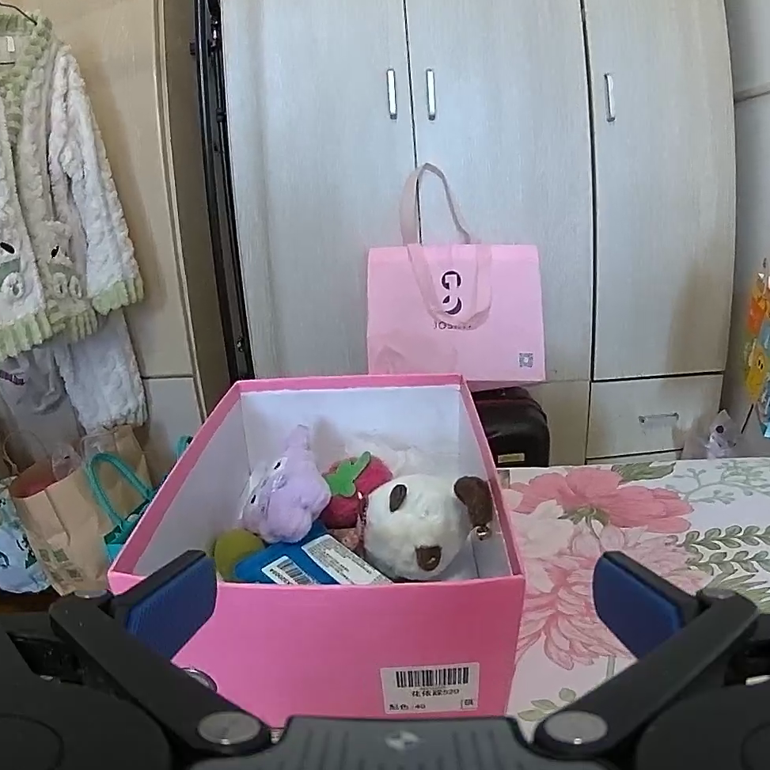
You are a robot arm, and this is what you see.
What depth does the camera see the floral bedspread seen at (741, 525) at? No need to be exact. Write numbers in words.
Four hundred fifty-four millimetres

Looking at the purple plush, how wide is it? No need to be exact. Write numbers in words.
Sixty-nine millimetres

